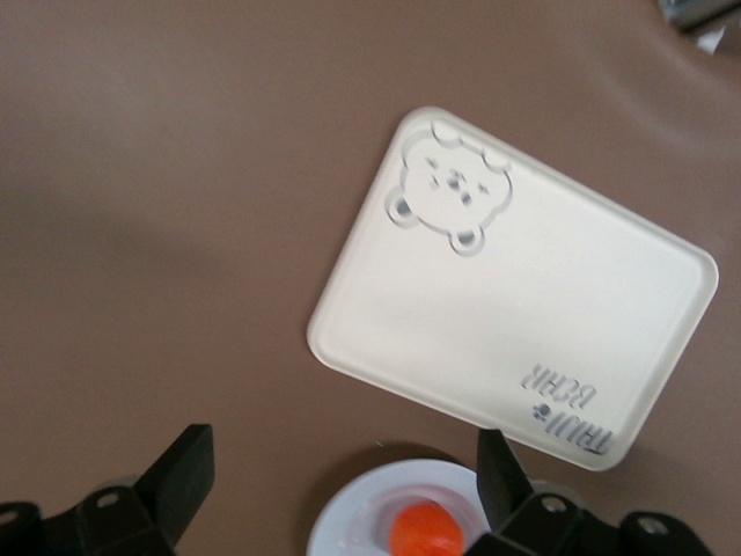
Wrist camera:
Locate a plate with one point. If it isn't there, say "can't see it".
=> 346,522
